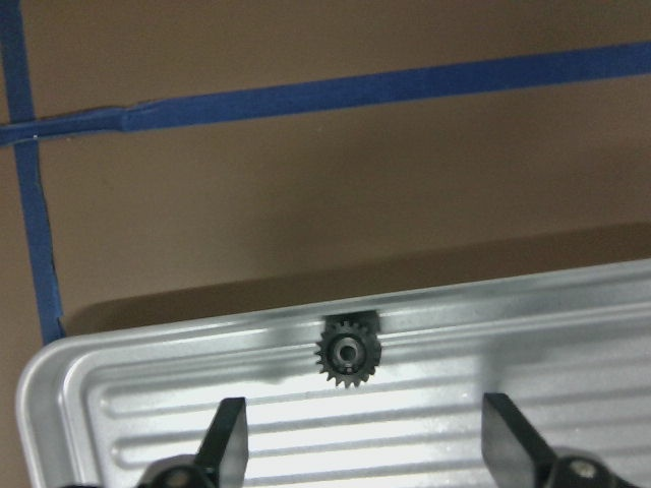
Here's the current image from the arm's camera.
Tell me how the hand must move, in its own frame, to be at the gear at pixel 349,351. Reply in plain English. 5 mm left, 22 mm up and 1 mm back, relative to the hand.
